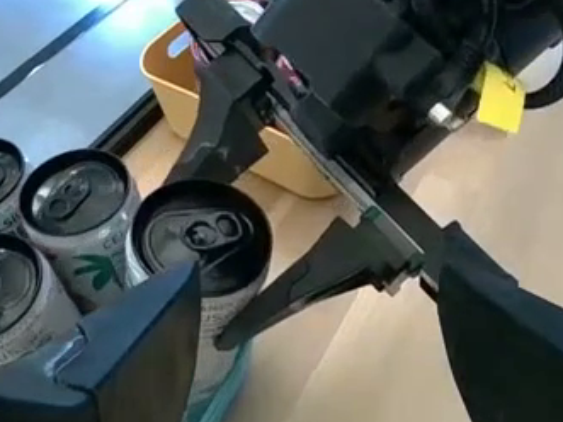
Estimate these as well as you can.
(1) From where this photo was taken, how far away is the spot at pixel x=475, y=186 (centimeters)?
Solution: roughly 46.9 cm
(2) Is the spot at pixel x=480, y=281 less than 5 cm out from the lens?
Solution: no
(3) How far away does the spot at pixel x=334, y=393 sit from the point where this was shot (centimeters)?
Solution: roughly 36.4 cm
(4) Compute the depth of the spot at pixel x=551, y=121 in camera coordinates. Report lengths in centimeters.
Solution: roughly 51.4 cm
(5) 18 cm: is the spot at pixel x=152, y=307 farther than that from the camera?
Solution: no
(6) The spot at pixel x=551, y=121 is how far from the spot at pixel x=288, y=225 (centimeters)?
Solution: roughly 26.9 cm
